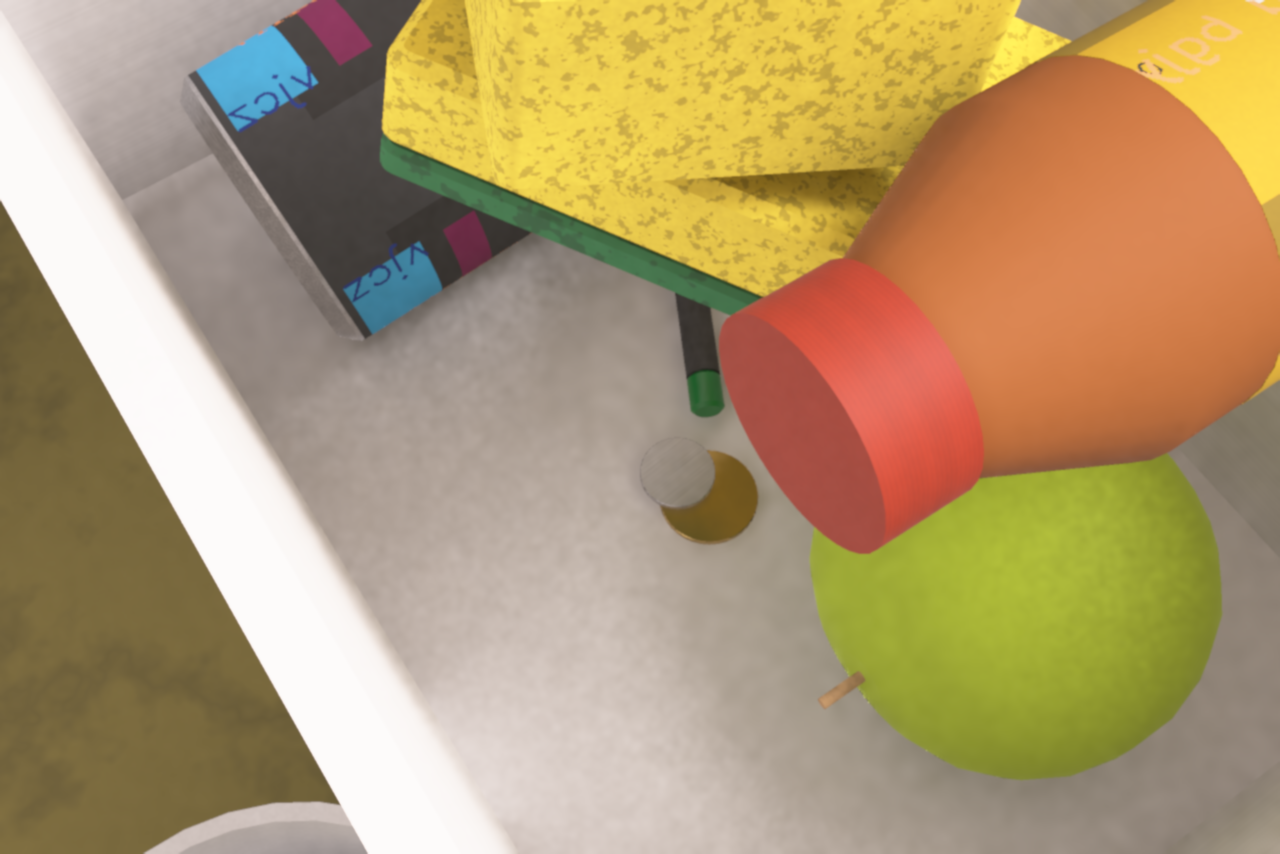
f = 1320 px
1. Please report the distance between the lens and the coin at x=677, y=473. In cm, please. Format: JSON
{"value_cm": 32.8}
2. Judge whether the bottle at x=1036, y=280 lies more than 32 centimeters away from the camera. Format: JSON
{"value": false}
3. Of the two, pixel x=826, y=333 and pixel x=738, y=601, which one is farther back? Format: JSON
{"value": "pixel x=738, y=601"}
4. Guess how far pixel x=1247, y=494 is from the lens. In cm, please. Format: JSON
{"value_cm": 31.9}
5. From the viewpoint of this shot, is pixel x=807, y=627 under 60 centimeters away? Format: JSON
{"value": true}
